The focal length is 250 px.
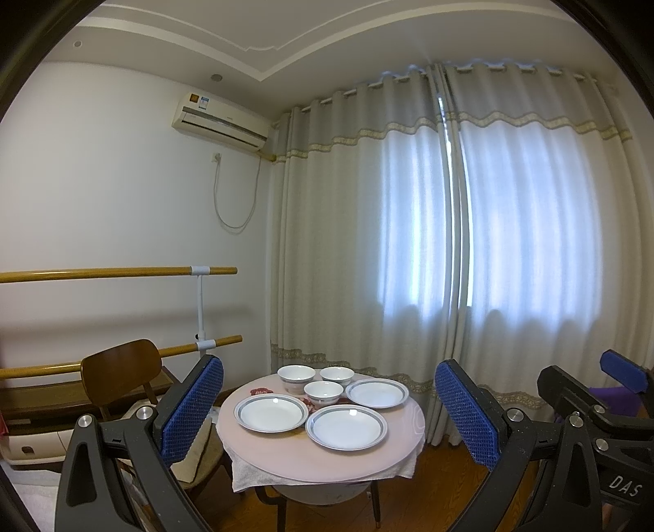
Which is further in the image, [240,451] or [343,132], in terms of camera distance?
[343,132]

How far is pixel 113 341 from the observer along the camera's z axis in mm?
1275

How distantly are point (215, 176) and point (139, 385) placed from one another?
5.327 ft

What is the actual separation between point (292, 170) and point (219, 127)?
732mm

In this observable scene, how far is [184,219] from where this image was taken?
65.14 inches

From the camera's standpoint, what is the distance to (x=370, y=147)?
1.500m

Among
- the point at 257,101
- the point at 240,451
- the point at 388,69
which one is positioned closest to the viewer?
the point at 240,451

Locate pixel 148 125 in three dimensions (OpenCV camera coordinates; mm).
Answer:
(-1302, -1169, 1282)

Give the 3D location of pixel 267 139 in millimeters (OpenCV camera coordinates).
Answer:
(-534, -1345, 2071)

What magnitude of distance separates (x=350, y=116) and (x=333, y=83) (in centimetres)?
34.4

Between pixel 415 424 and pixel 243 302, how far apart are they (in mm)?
1905

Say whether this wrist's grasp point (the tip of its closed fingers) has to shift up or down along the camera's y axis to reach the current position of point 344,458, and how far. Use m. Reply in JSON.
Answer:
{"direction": "down", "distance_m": 0.302}

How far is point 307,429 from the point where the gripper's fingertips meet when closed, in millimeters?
451

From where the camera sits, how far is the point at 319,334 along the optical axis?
193.9 centimetres

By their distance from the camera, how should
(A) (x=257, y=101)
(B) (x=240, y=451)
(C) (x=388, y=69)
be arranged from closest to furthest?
(B) (x=240, y=451) → (C) (x=388, y=69) → (A) (x=257, y=101)

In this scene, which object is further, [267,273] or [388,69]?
[267,273]

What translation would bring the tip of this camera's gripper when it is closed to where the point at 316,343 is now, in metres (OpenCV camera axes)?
(-0.063, 0.438, 1.833)

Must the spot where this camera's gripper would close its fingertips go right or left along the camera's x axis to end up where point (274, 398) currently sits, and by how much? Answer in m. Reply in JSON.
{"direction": "left", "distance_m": 0.132}

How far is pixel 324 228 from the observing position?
1815 millimetres

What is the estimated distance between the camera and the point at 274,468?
0.372 m

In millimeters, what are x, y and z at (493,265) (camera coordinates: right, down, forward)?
(895, -92, 1129)

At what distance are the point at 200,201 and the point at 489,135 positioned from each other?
6.661 feet

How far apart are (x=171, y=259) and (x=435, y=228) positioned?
1761 millimetres

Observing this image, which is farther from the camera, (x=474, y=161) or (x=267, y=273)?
(x=267, y=273)

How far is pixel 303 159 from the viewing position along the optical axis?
1945 mm

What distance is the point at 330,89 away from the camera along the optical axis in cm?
163.0

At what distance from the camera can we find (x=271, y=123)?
215.5cm
